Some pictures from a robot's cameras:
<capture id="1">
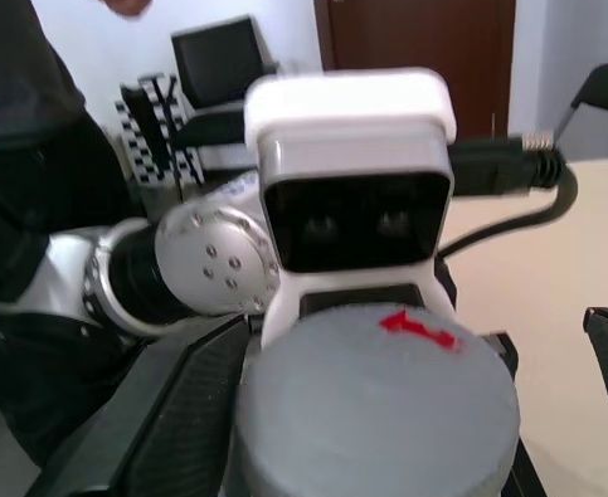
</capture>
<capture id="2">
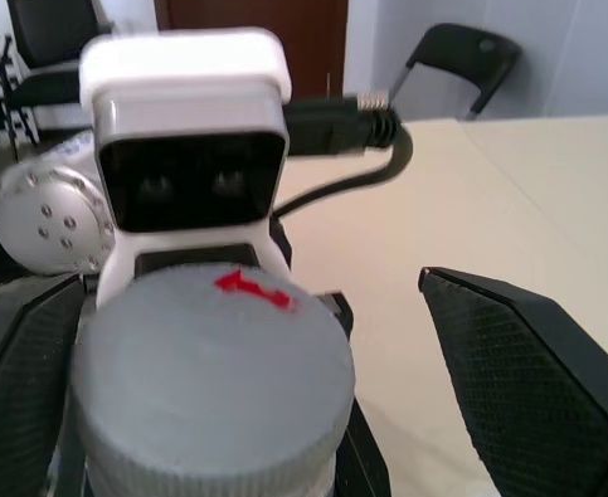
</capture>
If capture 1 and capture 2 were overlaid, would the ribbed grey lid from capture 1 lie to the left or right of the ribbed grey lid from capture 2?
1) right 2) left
1)
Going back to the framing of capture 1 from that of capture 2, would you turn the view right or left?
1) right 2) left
2)
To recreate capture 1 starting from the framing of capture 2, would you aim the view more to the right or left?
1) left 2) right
1)
